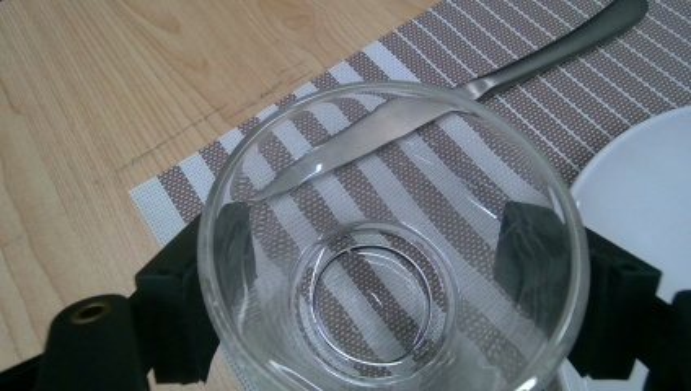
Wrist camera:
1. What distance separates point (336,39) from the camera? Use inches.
8 inches.
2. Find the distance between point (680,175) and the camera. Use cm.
15 centimeters.
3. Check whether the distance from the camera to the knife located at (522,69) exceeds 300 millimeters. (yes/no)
No.
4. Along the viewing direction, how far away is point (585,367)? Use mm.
70 millimeters.
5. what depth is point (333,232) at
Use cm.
15 centimeters.
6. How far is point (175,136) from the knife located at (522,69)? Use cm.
18 centimeters.
